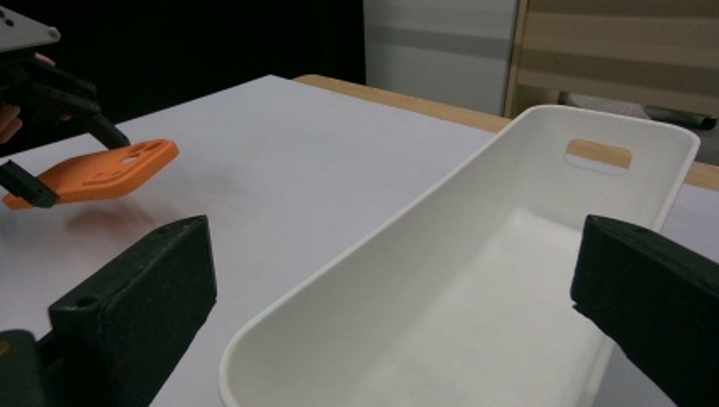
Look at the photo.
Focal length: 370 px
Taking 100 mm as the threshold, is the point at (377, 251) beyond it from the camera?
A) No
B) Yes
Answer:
B
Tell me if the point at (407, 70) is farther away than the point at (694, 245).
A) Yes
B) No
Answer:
A
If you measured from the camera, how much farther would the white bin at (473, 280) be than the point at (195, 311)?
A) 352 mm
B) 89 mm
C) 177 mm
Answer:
C
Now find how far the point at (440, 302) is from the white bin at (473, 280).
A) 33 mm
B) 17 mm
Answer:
A
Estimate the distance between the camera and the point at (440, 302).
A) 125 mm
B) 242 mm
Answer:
B
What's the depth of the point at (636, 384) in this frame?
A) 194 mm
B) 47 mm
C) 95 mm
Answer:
A
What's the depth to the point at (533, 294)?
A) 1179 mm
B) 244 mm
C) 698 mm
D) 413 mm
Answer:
B
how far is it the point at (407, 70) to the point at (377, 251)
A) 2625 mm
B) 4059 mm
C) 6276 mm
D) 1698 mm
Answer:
D
